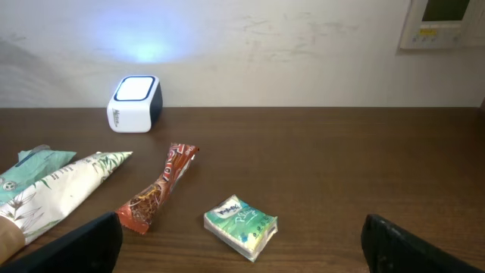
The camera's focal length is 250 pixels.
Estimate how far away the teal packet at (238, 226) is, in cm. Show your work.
Real span ≈ 4.9 cm
Edges: (226, 243), (252, 207)
Apparent span = √((252 − 226)² + (243 − 207)²) = 44 px
Distance = focal length × real span ÷ apparent span = 250 × 4.9 ÷ 44 = 27.8 cm
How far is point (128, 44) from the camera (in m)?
0.57
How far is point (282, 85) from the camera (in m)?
0.61
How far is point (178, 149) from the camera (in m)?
0.41
